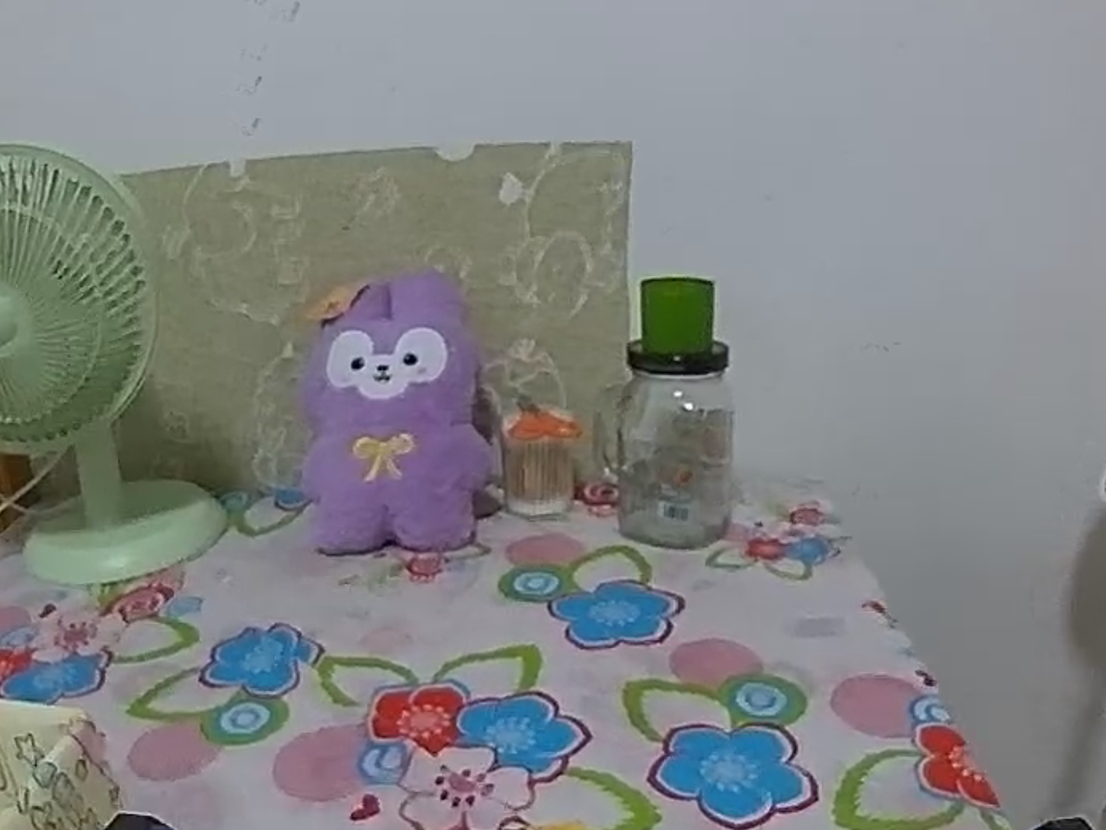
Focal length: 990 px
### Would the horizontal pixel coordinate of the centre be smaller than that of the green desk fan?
no

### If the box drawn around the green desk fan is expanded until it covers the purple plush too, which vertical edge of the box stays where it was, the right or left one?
left

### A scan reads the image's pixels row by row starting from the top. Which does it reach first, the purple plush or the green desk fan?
the green desk fan

